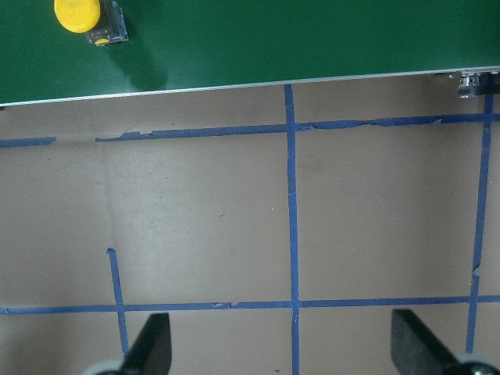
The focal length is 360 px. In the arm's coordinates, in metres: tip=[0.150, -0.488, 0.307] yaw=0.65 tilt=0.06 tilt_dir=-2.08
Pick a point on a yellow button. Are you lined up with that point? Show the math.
Yellow button: at (79, 16)
Where the gripper would land: (274, 199)
Gap right in the picture ~ -0.172 m
Gap up in the picture ~ 0.191 m
Picture right, in the arm's axes = (cos(yaw), sin(yaw)) = (cos(0.65), sin(0.65)) = (0.796, 0.605)
Picture up, in the arm's axes = (-sin(yaw), cos(yaw)) = (-0.605, 0.796)
Move = gap right * picture right + gap up * picture up = -0.172 * (0.796, 0.605) + 0.191 * (-0.605, 0.796) = (-0.252, 0.048) m
Goal = tip + move = (0.150, -0.488) + (-0.252, 0.048) = (-0.102, -0.440) m
Length of the move = sqrt((-0.252)**2 + 0.048**2) = 0.257 m
Lined up (within 0.02 m)? 0.257 >= 0.02, so no
